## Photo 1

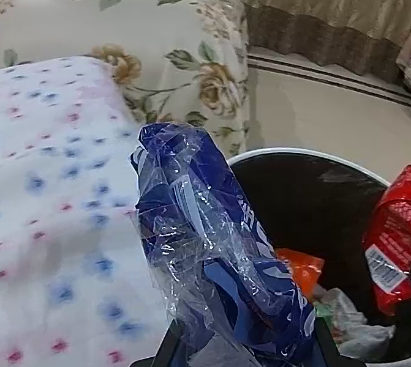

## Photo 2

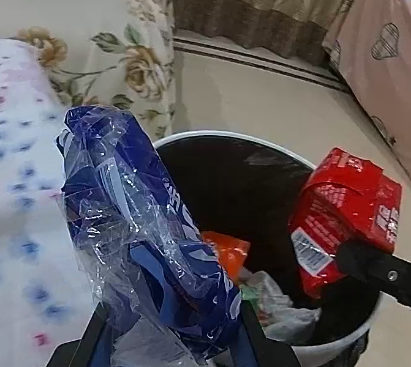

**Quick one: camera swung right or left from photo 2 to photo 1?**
left

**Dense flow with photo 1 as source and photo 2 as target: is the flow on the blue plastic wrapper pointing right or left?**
left

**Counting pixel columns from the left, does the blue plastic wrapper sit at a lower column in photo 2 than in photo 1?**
yes

